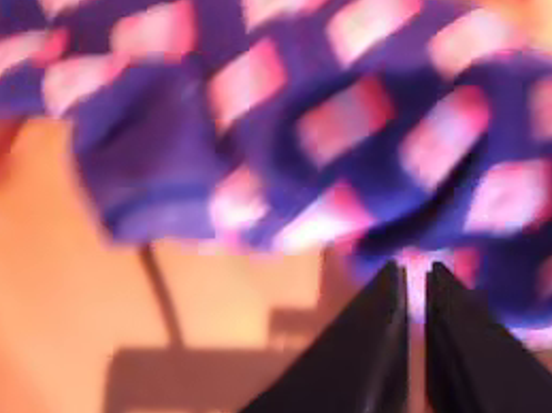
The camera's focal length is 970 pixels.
Looking from the camera, how much further away is point [269, 260] than point [457, 116]?
1) 137mm
2) 43mm
3) 77mm
Answer: 2
Looking from the camera, how much further away is point [9, 150] than point [371, 67]?
1) 72mm
2) 50mm
Answer: 2
For the log: distance between point [371, 67] and point [457, 116]?
1) 14mm
2) 55mm
3) 28mm
4) 7mm
Answer: 3
What's the distance to point [188, 90] from the camera position?
1) 238mm
2) 167mm
Answer: 1
Range to point [165, 135]?
1) 234mm
2) 69mm
3) 127mm
4) 37mm
Answer: 1
